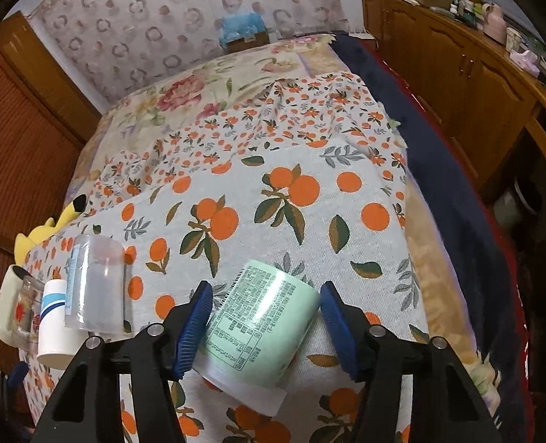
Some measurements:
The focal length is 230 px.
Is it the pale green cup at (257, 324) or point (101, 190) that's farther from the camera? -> Point (101, 190).
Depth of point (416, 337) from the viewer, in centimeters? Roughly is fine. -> Approximately 11cm.
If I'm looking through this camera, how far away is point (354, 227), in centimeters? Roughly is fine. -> Approximately 15cm.
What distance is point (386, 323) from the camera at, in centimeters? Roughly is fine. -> Approximately 12cm.
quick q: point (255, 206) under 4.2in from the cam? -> No.
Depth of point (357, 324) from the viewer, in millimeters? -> Approximately 78mm.
